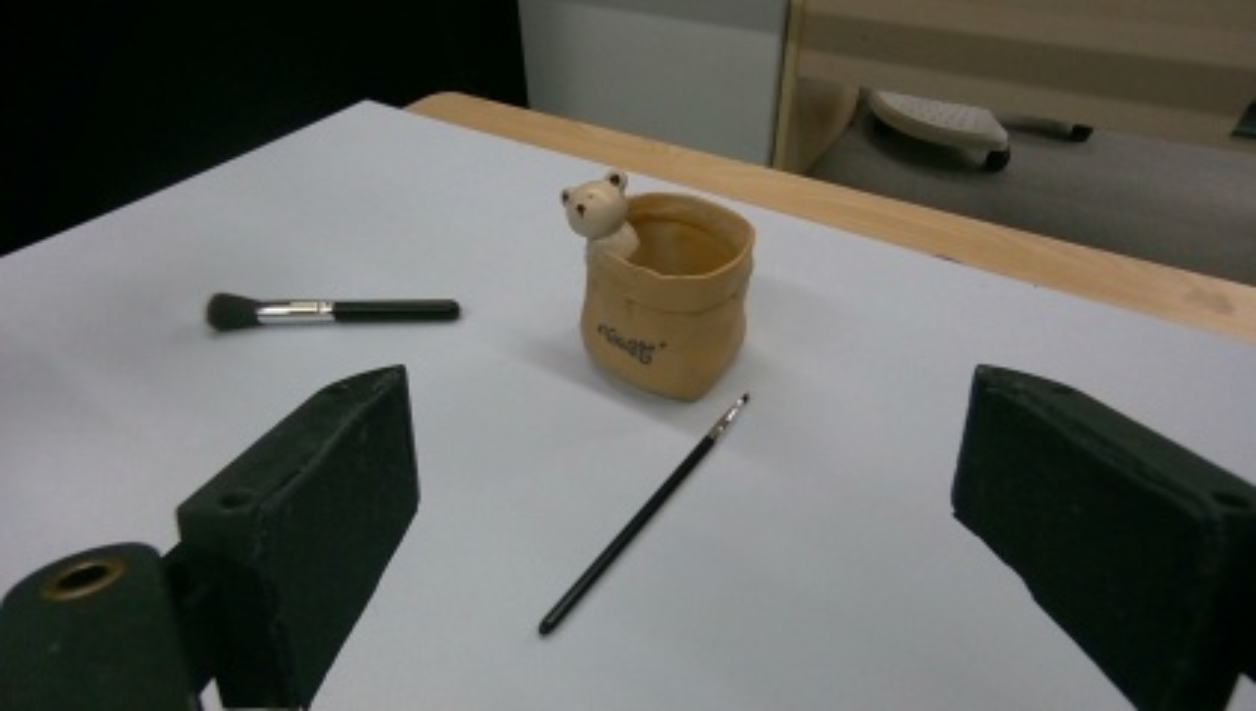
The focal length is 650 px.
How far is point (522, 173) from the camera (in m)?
0.510
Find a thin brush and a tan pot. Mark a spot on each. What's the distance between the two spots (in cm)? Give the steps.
Thin brush: pixel (644, 516), depth ≈ 27.0 cm
Tan pot: pixel (667, 297), depth ≈ 27.7 cm
Gap across the image ≈ 9.3 cm
Depth gap = 27.7 - 27.0 = 0.7 cm
Distance = √(gap across the image² + depth gap²) = √(9.3² + 0.7²) = 9.3 cm
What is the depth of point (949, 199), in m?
1.628
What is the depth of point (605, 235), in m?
0.282
